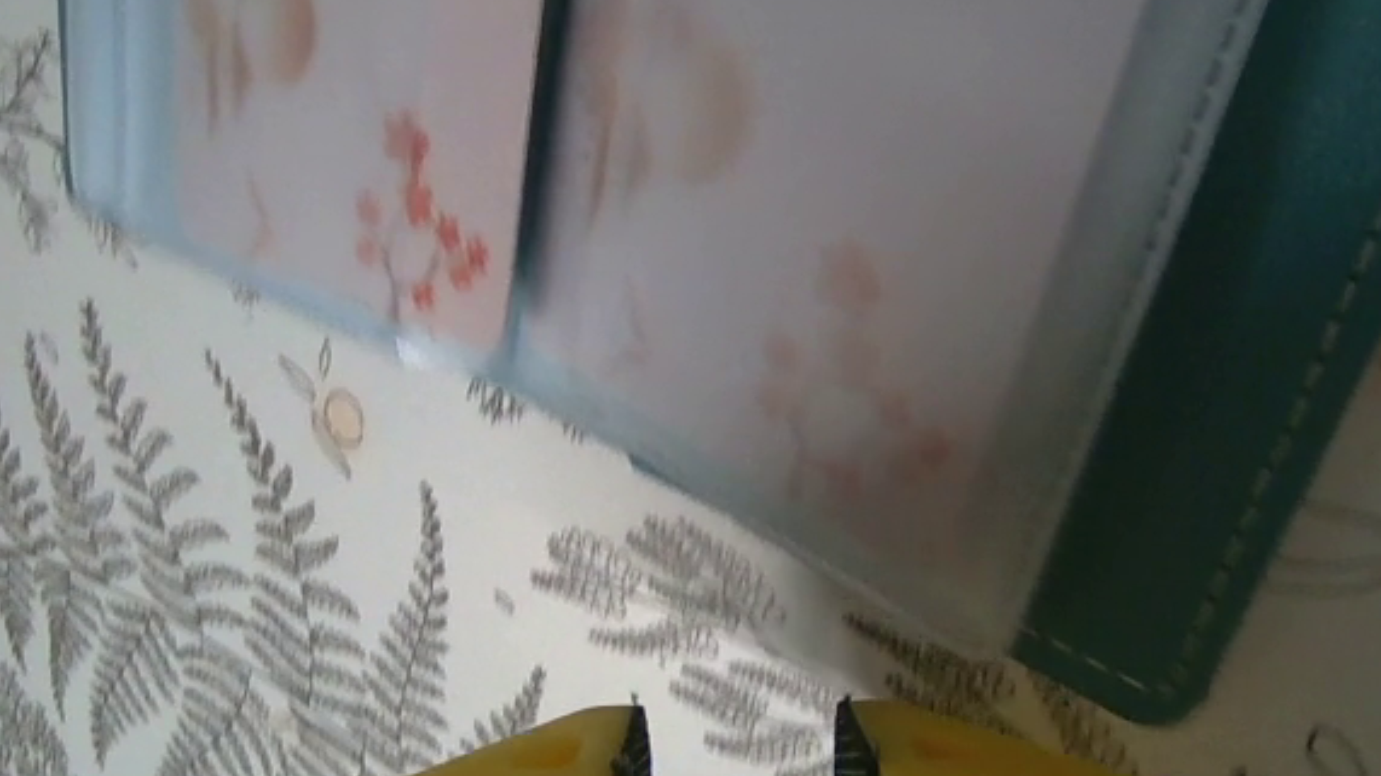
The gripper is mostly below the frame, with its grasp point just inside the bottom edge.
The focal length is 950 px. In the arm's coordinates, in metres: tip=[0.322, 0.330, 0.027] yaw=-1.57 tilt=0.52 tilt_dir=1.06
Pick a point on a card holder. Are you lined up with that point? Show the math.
Card holder: at (1261, 291)
Going straight down, the gripper lands at: (798, 682)
Offset right in the picture ≈ 0.042 m
Offset up in the picture ≈ 0.045 m
Picture right, in the arm's axes = (cos(yaw), sin(yaw)) = (cos(-1.57), sin(-1.57)) = (0.001, -1.000)
Picture up, in the arm's axes = (-sin(yaw), cos(yaw)) = (1.000, 0.001)
Move = offset right * picture right + offset up * picture up = 0.042 * (0.001, -1.000) + 0.045 * (1.000, 0.001) = (0.045, -0.042) m
Goal = tip + move = (0.322, 0.330) + (0.045, -0.042) = (0.367, 0.288) m
Distance to move = sqrt(0.045^2 + (-0.042)^2) = 0.062 m
Lined up (within 0.02 m)? 0.062 >= 0.02, so no
